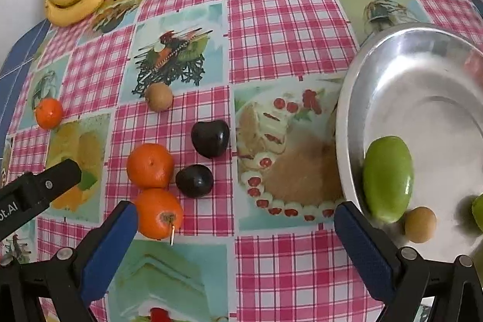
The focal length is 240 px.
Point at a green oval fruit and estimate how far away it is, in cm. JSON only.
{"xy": [387, 167], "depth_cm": 12.3}
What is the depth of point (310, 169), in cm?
16.1
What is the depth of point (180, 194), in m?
0.176
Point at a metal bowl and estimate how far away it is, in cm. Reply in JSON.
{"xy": [417, 83], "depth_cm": 16.0}
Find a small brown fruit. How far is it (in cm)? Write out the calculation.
Position in the image: (159, 95)
Endpoints: (146, 102), (171, 91)
Size in pixels = sqrt((171 - 146)**2 + (102 - 91)**2) = 27 px
Real size ~ 2.3 cm
Depth = focal length * real size / size in pixels = 240 * 2.3 / 27 = 20.4 cm
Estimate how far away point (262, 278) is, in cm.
14.1
